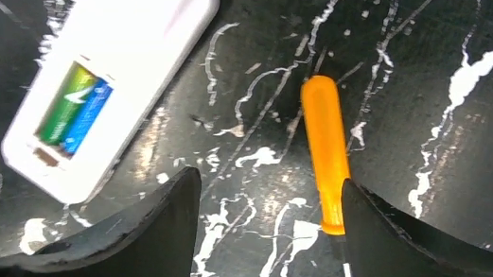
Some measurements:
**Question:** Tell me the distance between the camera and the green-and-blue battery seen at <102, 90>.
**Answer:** 6.4 inches

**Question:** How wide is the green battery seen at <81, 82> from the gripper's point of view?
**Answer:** 0.4 inches

